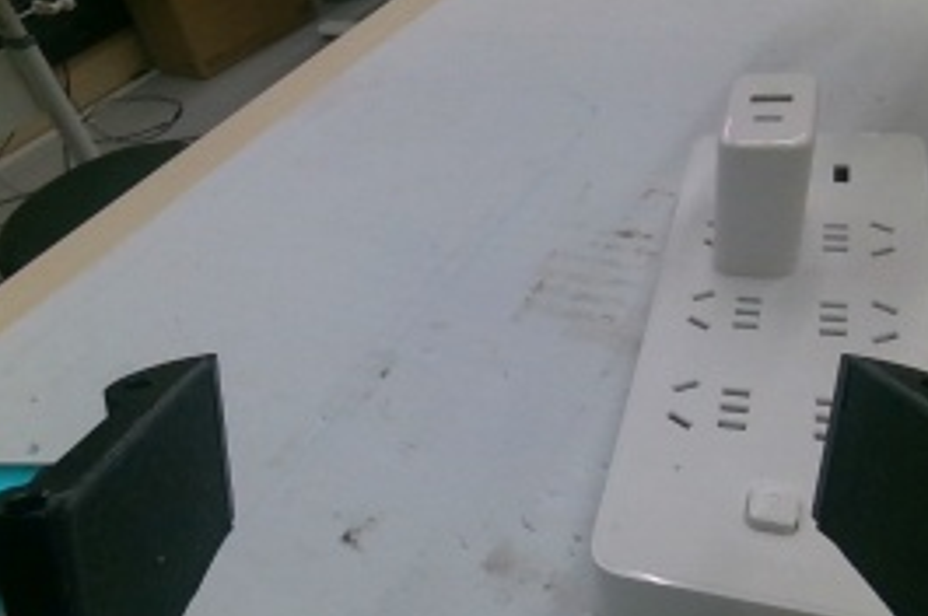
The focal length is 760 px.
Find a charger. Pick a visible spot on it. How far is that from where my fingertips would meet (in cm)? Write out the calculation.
Where the fingertips would meet: pixel (520, 439), depth: about 11.4 cm
Charger: pixel (765, 176), depth: about 22.9 cm
Ahead = object depth - fingertip depth = 22.9 - 11.4 = 11.5 cm
Right of the fingertips: about 8.4 cm
Down from the fingertips: about -7.2 cm
Total distance = sqrt(ahead^2 + right^2 + down^2) = sqrt(11.5^2 + 8.4^2 + (-7.2)^2) = 16.0 cm
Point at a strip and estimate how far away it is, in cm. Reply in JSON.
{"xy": [782, 425], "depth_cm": 21.1}
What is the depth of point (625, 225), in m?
0.339
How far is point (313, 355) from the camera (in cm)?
31.8
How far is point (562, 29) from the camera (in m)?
0.507
